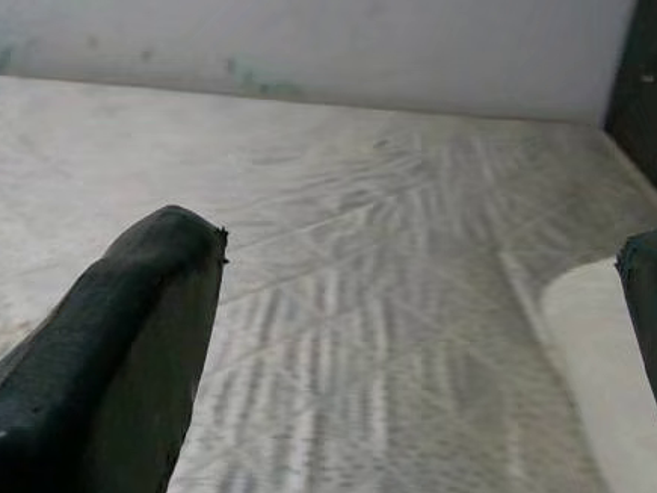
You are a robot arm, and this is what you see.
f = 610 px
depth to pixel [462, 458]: 0.57 meters.
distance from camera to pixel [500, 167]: 1.09 meters.
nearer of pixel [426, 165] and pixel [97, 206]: Pixel [97, 206].
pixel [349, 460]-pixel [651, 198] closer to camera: Pixel [349, 460].
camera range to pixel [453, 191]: 1.01 meters.
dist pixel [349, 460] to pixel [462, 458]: 0.11 meters.
